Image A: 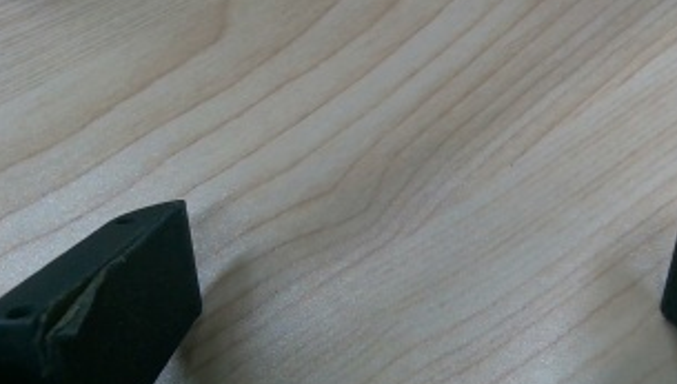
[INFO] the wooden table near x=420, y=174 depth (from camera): 83 mm
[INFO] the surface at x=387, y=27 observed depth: 98 mm
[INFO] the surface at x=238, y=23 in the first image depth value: 102 mm
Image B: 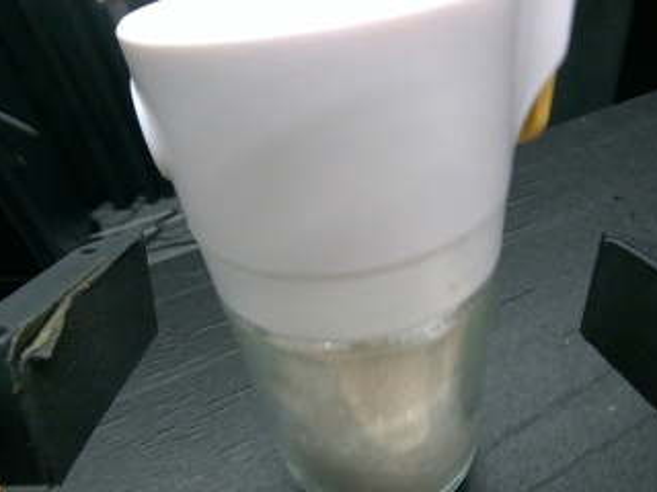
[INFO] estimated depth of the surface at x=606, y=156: 342 mm
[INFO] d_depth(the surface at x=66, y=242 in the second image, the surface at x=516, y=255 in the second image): 1417 mm
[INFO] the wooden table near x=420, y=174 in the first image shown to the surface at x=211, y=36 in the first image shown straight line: 51 mm
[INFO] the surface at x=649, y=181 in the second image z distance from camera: 309 mm
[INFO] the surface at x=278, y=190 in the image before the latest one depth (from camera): 84 mm
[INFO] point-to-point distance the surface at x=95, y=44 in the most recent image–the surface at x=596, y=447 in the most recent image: 2224 mm
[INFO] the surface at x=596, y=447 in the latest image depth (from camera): 175 mm
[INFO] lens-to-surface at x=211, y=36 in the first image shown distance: 101 mm
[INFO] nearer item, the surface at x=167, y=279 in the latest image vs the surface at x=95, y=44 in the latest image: the surface at x=167, y=279 in the latest image
